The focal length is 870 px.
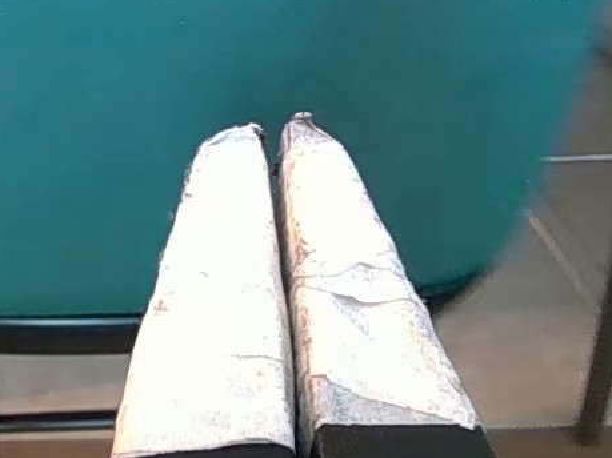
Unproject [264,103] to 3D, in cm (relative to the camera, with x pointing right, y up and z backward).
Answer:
(-1.6, 4.5, -31.0)

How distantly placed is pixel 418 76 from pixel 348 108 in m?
0.027

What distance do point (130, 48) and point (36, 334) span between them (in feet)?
0.506

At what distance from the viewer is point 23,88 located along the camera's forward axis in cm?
28.7

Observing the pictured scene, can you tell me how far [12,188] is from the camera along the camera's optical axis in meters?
0.315

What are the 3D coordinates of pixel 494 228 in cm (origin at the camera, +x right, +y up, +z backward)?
(8.2, 0.1, -40.6)

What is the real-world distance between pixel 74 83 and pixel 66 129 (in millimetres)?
20

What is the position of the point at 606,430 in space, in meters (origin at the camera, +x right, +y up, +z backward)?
(0.368, -0.251, -1.154)

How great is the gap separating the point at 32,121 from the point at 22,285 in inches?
3.35

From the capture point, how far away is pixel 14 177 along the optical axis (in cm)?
31.2

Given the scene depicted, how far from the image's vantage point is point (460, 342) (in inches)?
50.27

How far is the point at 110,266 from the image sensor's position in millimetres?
350

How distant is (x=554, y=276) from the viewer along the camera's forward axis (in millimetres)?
1446

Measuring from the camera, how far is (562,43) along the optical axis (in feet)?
1.117

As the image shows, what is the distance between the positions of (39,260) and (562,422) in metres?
0.950

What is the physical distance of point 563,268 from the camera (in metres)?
1.462

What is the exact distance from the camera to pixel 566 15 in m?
0.331

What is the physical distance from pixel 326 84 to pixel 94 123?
0.273 ft
